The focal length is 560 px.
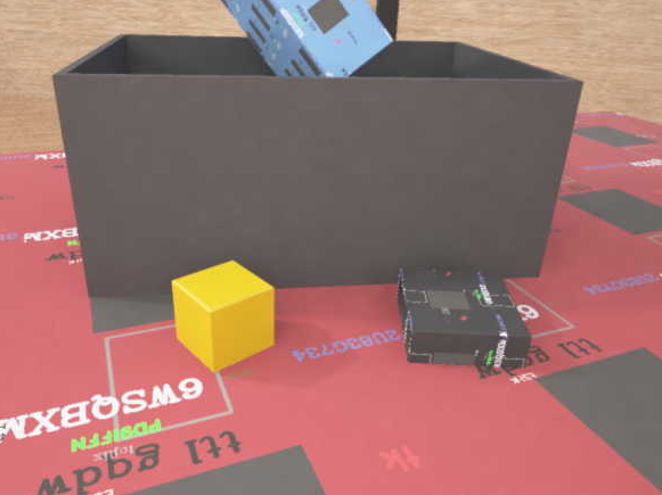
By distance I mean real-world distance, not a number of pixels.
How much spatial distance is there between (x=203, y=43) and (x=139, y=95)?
0.255 metres

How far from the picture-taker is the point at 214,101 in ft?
1.281

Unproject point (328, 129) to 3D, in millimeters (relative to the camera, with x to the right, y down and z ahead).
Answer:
(-2, -87, 412)

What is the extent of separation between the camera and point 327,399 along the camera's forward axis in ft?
1.142

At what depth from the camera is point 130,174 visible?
404 millimetres

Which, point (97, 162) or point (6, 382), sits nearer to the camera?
point (6, 382)

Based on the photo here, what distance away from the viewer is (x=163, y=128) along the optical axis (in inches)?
15.46

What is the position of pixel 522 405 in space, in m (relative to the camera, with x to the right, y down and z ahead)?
(0.118, 0.098, 0.351)

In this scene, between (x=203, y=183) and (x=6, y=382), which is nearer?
(x=6, y=382)

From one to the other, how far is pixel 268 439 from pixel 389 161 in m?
0.223

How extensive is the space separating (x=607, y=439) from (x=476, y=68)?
403 mm

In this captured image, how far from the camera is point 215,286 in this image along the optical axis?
1.214 ft

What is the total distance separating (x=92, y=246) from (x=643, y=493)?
1.265ft

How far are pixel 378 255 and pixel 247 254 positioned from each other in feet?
0.352

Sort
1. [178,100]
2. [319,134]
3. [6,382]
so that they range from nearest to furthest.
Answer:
[6,382]
[178,100]
[319,134]

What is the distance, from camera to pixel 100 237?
421mm

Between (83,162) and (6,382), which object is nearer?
(6,382)

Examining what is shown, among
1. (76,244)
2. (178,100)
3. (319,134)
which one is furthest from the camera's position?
(76,244)

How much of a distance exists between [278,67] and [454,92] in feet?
0.743

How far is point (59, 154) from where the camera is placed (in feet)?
2.501

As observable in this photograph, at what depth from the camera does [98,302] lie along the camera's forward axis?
17.16 inches

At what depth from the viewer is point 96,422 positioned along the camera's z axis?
323 millimetres

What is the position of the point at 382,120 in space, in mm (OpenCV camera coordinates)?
(38, -94, 416)
